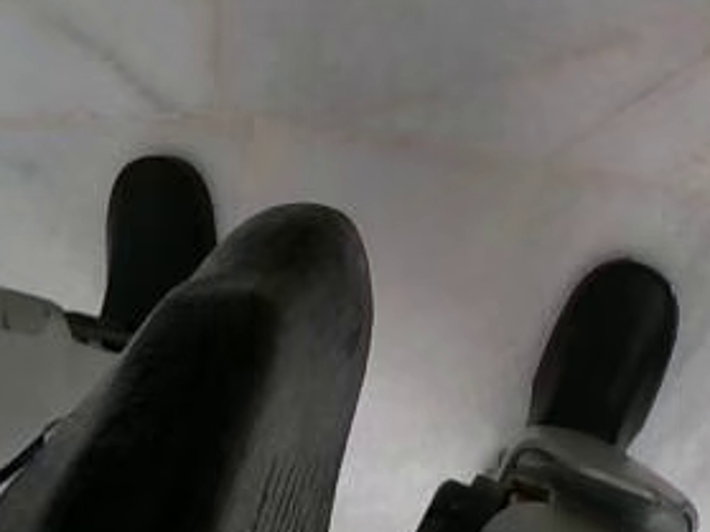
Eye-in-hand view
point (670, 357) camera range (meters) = 0.610
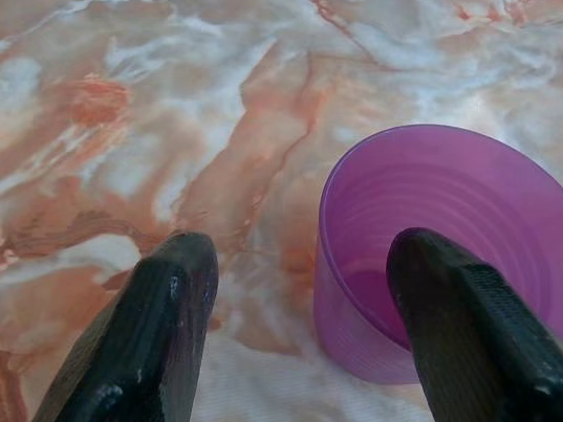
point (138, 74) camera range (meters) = 0.251
